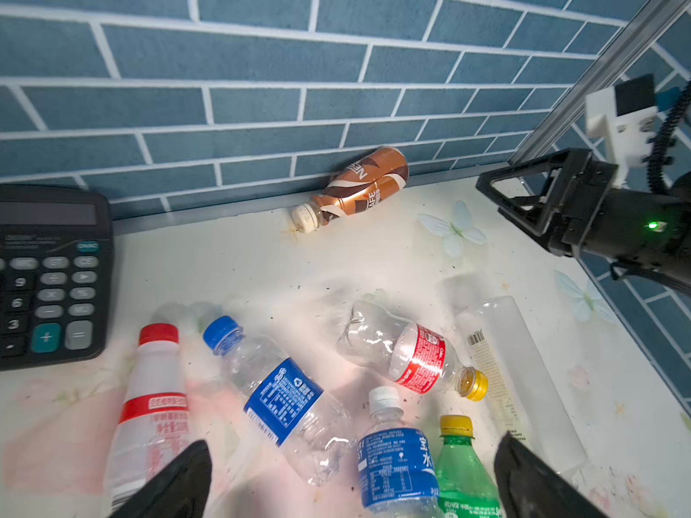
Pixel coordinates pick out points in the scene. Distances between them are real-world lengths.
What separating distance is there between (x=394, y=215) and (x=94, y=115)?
33.8 cm

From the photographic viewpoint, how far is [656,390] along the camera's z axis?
0.406 meters

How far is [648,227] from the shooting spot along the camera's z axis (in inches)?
9.13

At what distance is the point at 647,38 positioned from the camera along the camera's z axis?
427mm

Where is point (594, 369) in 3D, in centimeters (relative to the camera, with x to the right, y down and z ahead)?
(35.7, 14.7, 39.5)

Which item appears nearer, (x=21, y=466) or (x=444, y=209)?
(x=21, y=466)

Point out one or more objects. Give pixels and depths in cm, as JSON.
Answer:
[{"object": "blue-labelled bottle", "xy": [282, 397], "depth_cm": 22.5}, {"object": "red-capped white bottle", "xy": [152, 404], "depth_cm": 21.4}]

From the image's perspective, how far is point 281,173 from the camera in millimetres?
396

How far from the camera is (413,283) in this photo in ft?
1.262

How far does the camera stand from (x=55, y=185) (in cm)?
29.1

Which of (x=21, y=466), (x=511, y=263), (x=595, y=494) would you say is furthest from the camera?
(x=511, y=263)

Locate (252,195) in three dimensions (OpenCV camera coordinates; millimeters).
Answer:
(-127, -79, 406)

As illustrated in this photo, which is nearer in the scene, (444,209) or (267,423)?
(267,423)

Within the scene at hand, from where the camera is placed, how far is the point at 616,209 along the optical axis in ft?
0.804

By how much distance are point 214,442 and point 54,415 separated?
0.127m

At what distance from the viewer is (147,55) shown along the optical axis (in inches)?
9.40

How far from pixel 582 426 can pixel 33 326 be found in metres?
0.592

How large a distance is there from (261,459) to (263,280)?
167 millimetres
